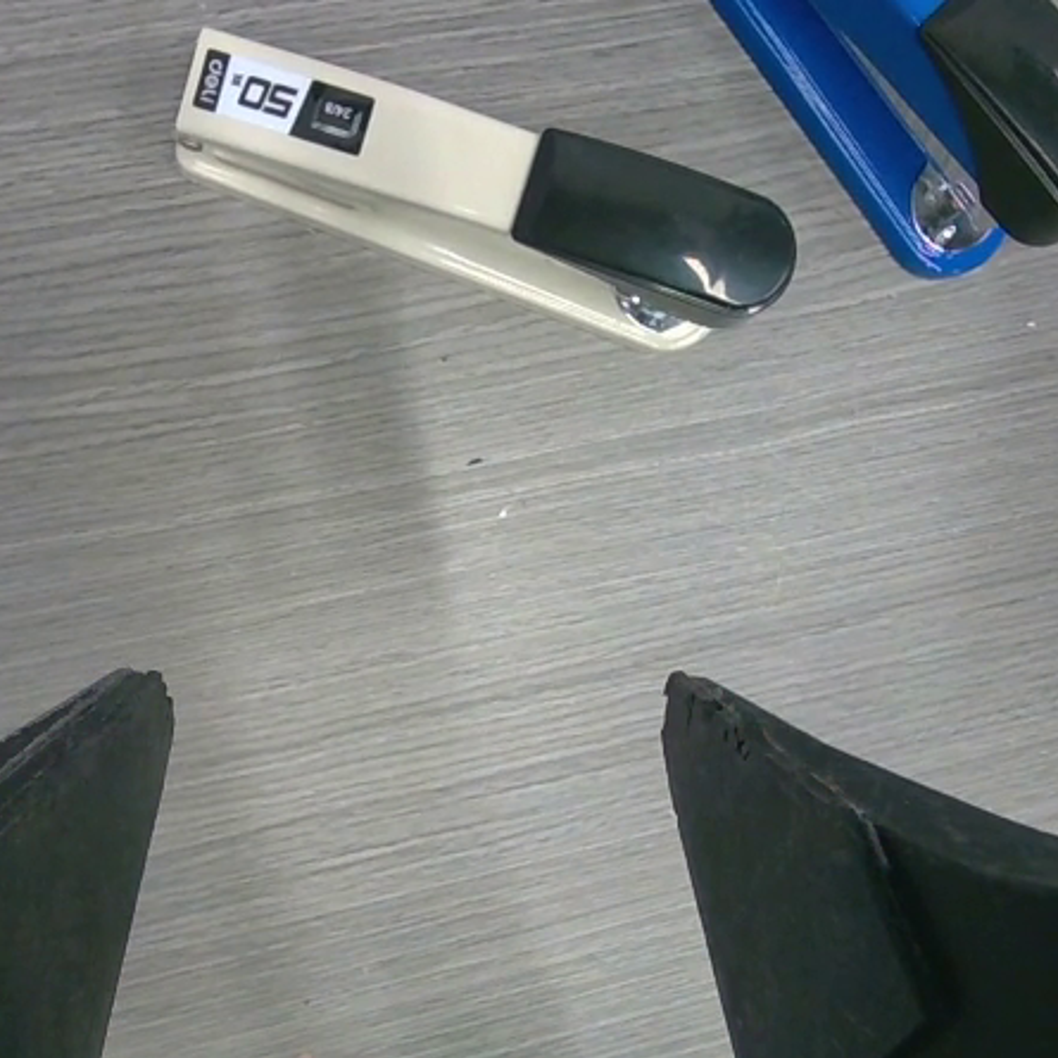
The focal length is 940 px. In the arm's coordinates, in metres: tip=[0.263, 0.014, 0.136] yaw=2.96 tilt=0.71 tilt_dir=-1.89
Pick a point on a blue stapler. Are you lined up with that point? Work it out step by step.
Blue stapler: pixel (971, 120)
Spot straight below the gripper: (365, 563)
Gap right in the image ≈ 0.138 m
Gap up in the image ≈ 0.111 m
Image right, in the arm's axes = (cos(yaw), sin(yaw)) = (cos(2.96), sin(2.96)) = (-0.984, 0.181)
Image up, in the arm's axes = (-sin(yaw), cos(yaw)) = (-0.181, -0.984)
Move = gap right × image right + gap up × image up = 0.138 × (-0.984, 0.181) + 0.111 × (-0.181, -0.984) = (-0.156, -0.084) m
Target = tip + move = (0.263, 0.014) + (-0.156, -0.084) = (0.107, -0.070) m
Distance to move = √((-0.156)² + (-0.084)²) = 0.177 m
Lined up (within 0.02 m)? 0.177 ≥ 0.02, so no
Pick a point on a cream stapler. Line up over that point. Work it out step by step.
Cream stapler: pixel (638, 248)
Spot straight below the gripper: (365, 563)
Gap right in the image ≈ 0.058 m
Gap up in the image ≈ 0.080 m
Image right, in the arm's axes = (cos(yaw), sin(yaw)) = (cos(2.96), sin(2.96)) = (-0.984, 0.181)
Image up, in the arm's axes = (-sin(yaw), cos(yaw)) = (-0.181, -0.984)
Move = gap right × image right + gap up × image up = 0.058 × (-0.984, 0.181) + 0.080 × (-0.181, -0.984) = (-0.072, -0.068) m
Target = tip + move = (0.263, 0.014) + (-0.072, -0.068) = (0.191, -0.054) m
Distance to move = √((-0.072)² + (-0.068)²) = 0.099 m
Lined up before the move (within 0.02 m)? 0.099 ≥ 0.02, so no
